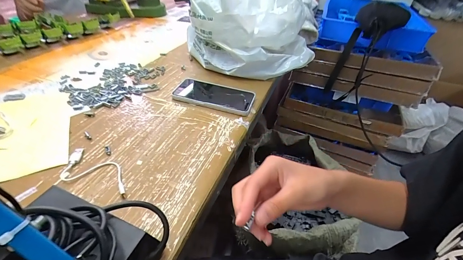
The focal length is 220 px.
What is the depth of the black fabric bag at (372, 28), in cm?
82.4
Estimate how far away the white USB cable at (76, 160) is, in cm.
31.5
